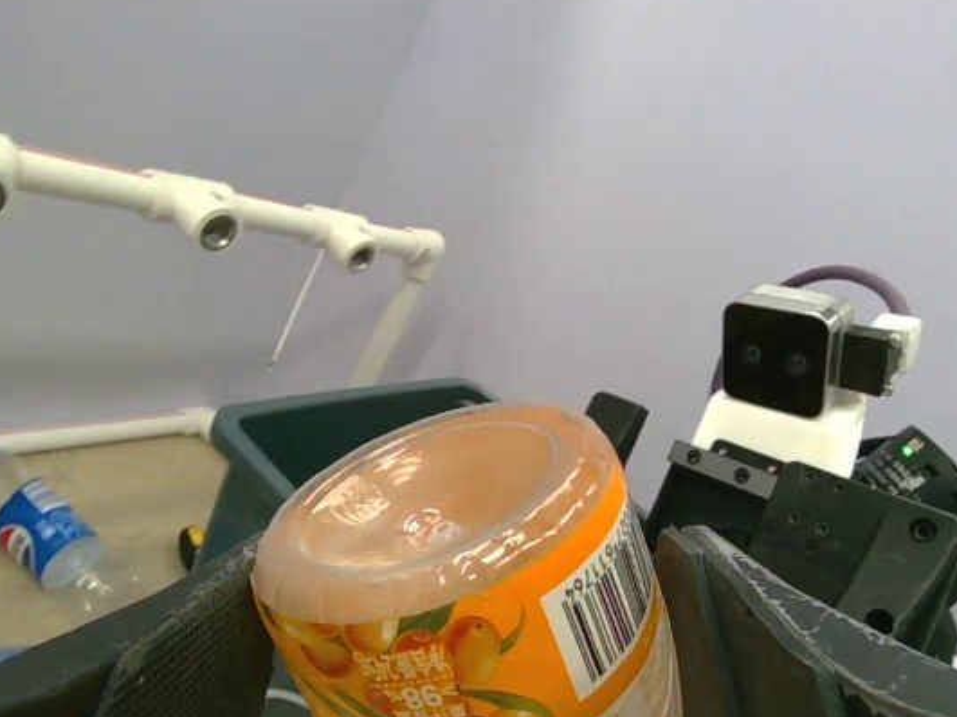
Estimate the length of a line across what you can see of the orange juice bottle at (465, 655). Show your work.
True size: about 5.4 cm
Edge pixels: (309, 702), (660, 597)
Apparent size = sqrt((660 - 309)^2 + (702 - 597)^2) = 366 px
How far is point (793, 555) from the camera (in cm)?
25.2
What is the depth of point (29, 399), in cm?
79.0
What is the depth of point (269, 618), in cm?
11.3
